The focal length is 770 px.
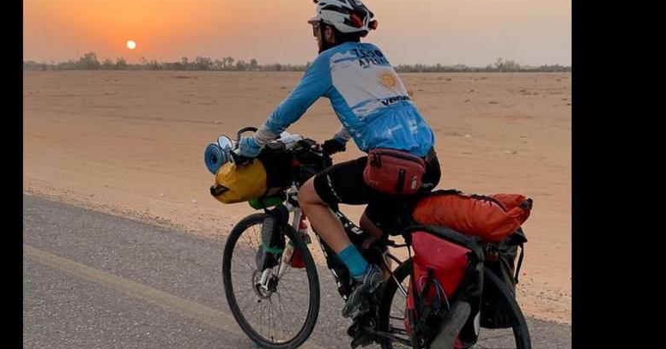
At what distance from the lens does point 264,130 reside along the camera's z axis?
430cm

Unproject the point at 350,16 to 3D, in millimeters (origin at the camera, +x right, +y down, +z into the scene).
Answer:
(95, -860, 4186)

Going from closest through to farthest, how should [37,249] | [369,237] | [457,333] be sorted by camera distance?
1. [457,333]
2. [369,237]
3. [37,249]

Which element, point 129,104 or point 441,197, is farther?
point 129,104

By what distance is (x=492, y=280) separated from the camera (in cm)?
369

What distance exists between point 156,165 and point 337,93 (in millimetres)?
15676

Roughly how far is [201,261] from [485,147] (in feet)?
55.6

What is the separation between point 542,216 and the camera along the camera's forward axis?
11.8 meters

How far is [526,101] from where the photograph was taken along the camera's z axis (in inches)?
1557

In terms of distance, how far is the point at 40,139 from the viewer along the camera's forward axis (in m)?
27.2

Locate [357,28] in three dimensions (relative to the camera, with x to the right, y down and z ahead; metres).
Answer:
(0.13, -0.80, 4.20)

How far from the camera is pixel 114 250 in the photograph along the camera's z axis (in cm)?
714

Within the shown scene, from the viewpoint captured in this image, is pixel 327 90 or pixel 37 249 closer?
pixel 327 90

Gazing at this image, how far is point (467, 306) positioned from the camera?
362 cm

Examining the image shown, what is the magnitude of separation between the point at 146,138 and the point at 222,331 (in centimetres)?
2218

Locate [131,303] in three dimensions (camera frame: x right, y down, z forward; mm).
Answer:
(-1498, 965, 5637)

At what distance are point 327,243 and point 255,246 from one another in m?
0.95

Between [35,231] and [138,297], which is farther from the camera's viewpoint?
[35,231]

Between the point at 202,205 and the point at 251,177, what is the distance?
295 inches

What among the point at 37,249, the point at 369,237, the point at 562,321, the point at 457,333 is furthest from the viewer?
the point at 37,249

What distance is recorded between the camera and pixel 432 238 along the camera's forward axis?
3.70 metres

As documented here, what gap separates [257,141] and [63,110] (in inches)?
1646

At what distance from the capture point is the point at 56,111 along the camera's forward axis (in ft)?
140
